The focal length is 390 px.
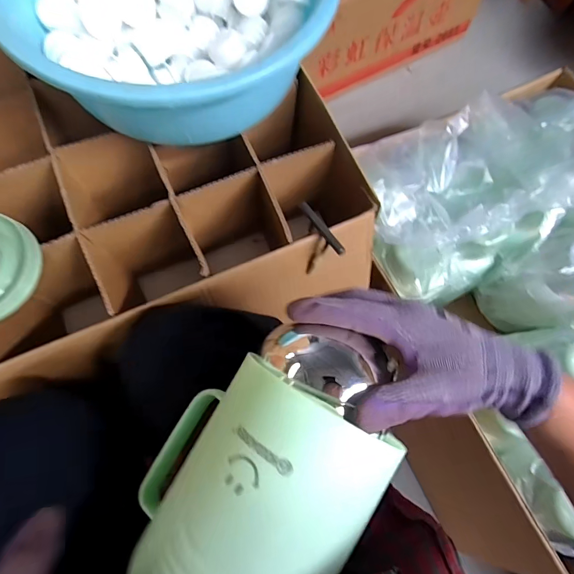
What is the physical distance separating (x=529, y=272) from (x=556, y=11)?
46.57 inches

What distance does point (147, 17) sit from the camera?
48.0cm

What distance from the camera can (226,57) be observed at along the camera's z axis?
457 mm

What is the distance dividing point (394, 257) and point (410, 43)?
30.51 inches

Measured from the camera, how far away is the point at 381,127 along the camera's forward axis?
1.176 m

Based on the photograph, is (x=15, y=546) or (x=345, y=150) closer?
(x=15, y=546)

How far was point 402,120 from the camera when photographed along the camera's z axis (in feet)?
3.790

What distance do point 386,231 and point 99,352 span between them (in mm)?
404

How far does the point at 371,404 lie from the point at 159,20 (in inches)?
20.57

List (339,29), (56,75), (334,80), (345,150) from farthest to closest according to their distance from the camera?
(334,80) → (339,29) → (345,150) → (56,75)

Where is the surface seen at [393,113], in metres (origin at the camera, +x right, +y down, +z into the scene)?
(0.315, -0.514, 1.151)

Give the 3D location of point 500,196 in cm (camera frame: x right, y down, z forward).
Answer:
(35.0, -14.8, 63.5)

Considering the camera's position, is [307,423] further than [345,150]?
No

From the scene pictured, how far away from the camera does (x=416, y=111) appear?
113.0 cm

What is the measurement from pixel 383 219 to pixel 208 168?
0.960ft

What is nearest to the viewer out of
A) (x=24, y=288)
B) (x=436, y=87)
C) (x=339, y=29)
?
(x=24, y=288)

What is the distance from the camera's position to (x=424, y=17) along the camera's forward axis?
1.004 m

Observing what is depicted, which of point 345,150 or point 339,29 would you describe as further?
point 339,29

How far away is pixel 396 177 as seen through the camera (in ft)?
2.068

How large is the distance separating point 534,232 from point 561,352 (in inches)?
8.87

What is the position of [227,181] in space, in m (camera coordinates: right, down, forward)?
(-0.074, -0.132, 0.484)

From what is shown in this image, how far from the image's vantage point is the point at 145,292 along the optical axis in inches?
24.79

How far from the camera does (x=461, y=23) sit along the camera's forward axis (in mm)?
1116
